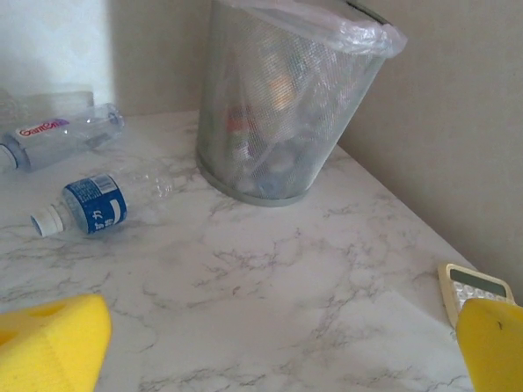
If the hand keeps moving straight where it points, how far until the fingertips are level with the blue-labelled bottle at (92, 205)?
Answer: 26 cm
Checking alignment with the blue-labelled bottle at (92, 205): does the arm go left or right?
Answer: left
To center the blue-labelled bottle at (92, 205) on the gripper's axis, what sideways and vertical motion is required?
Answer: 22 cm left, then 11 cm down
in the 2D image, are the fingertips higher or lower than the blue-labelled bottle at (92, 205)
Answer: lower
